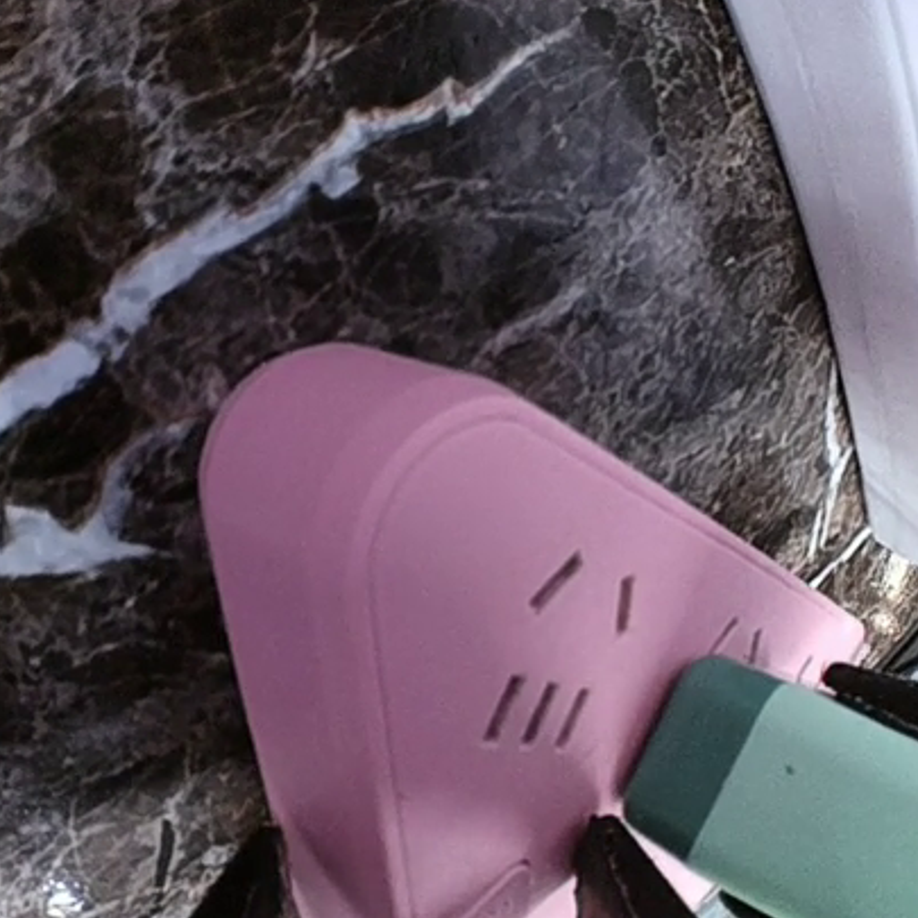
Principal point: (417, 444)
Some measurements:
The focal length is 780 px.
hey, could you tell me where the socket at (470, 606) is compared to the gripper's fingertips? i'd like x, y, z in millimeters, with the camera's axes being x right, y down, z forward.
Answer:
(2, -40, -24)
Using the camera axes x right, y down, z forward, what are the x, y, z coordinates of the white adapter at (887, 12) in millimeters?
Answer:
(60, -55, 76)
